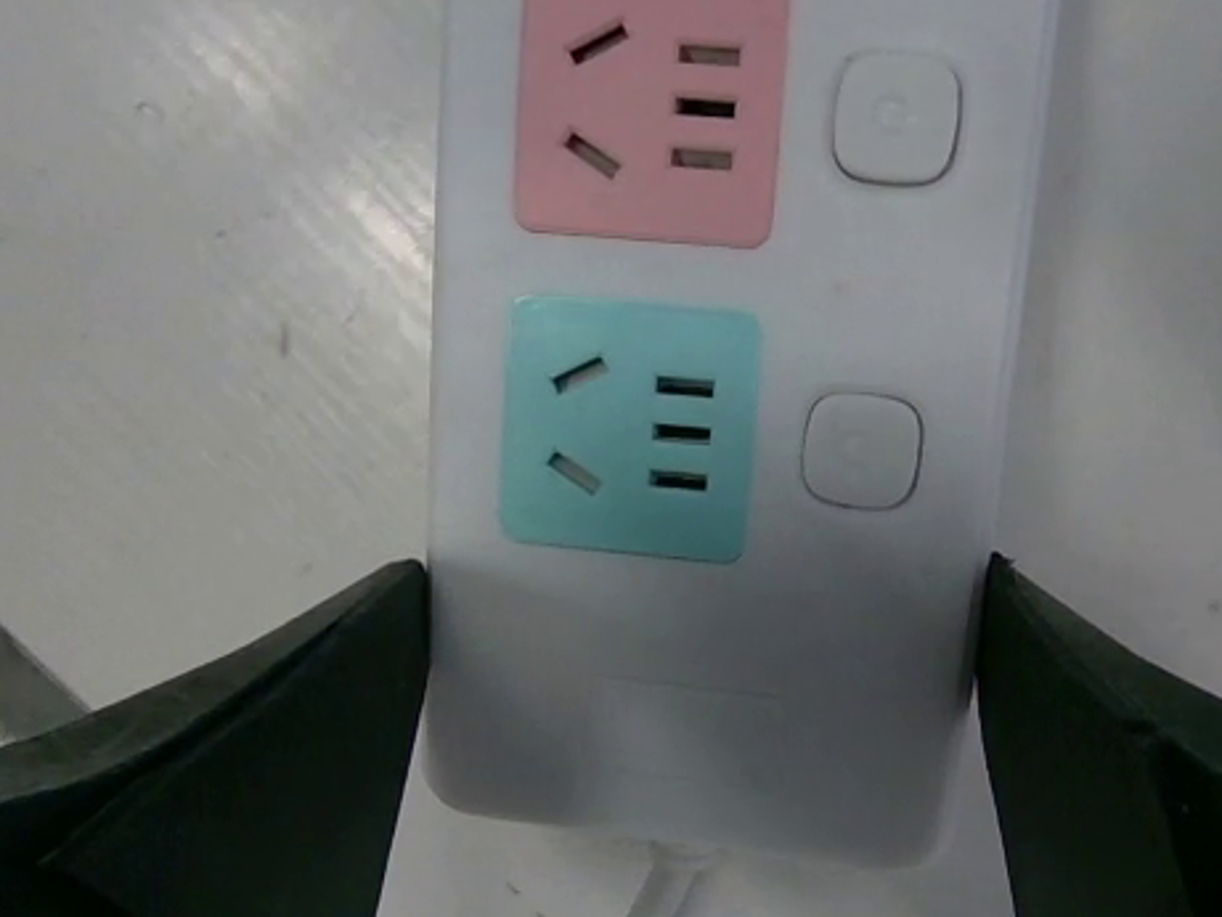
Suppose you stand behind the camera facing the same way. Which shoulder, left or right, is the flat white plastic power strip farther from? left
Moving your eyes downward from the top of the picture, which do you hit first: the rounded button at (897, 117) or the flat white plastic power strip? the rounded button
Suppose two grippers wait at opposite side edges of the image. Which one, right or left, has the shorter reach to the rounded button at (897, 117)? right
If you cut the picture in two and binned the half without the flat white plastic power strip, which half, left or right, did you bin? left
